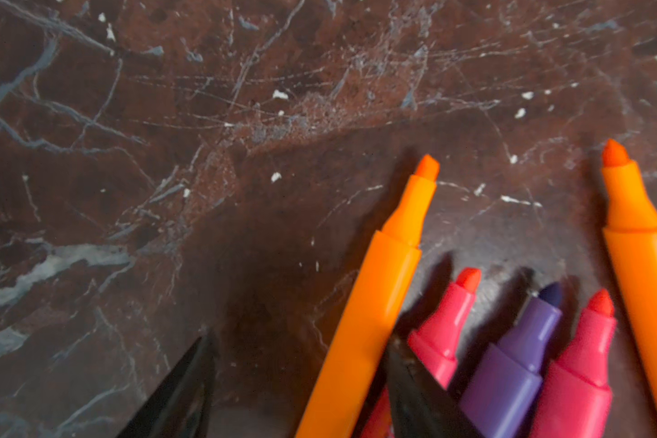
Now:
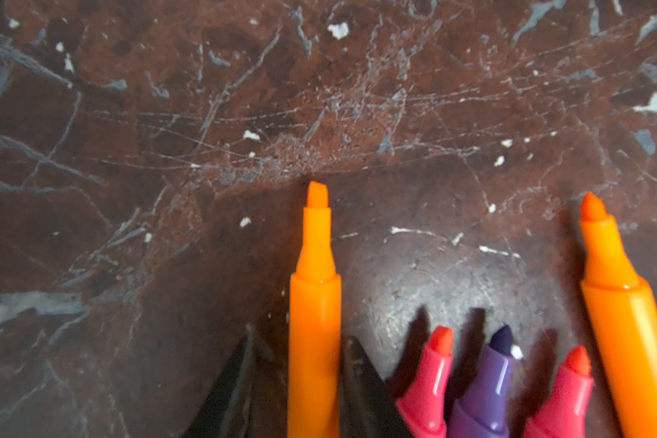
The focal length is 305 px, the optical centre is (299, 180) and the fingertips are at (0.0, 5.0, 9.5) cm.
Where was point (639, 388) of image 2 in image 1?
out of view
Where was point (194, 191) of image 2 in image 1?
[228, 149]
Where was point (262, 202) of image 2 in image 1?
[291, 157]
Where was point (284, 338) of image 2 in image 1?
[314, 286]
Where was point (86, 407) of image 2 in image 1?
[134, 350]
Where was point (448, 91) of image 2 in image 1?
[469, 47]
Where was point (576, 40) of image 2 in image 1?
out of view
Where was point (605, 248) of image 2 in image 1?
[627, 193]
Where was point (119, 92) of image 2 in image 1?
[157, 58]
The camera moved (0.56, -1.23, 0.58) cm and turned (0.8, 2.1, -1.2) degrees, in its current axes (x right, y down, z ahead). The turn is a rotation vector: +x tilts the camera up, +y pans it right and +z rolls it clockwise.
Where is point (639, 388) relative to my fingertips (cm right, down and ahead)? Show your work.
In image 1: out of view, so can't triangulate
Estimated depth: about 9.1 cm
Right of the camera: about 10.2 cm
Down from the camera: about 5.8 cm
From the fingertips = (right, down, depth) - fingertips = (10.2, 5.8, 9.1) - (0.0, 5.0, 9.5) = (10.2, 0.8, -0.4) cm
Between the fingers? no
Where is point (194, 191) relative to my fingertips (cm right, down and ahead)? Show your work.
In image 1: (228, 149)
Lens distortion: small
Corrected for the turn = (228, 149) rotated by (-0.8, -2.1, 1.2) degrees = (217, 151)
Shift in y = 151 - 191 = -40 px
Pixels from centre = 151 - 180 = -29 px
Depth = (focal length * move down - pixels from centre * move ahead) / shift = (305 * (-1.23) - (-29) * 0.58) / (-40) = (-375.15 - (-16.82)) / (-40) = -358.33 / (-40) = 9.0 cm
Right of the camera = (x - centre x) * depth / focal length = (194 - 299) * 9.0 / 305 = -3.1 cm
Down from the camera = (y - centre y) * depth / focal length = (191 - 180) * 9.0 / 305 = 0.3 cm
From the fingertips = (right, down, depth) - fingertips = (-3.1, 0.3, 9.0) - (0.0, 5.0, 9.5) = (-3.1, -4.7, -0.5) cm
Between the fingers? no
